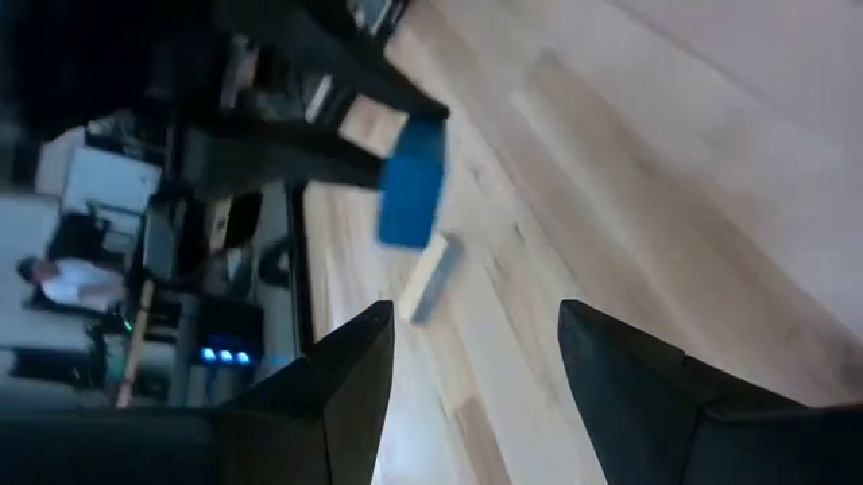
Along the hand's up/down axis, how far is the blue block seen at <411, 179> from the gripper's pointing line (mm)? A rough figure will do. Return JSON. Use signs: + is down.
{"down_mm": -30}
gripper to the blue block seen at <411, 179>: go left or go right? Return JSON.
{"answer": "left"}
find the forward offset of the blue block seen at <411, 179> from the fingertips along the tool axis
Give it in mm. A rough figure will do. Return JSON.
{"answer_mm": 30}
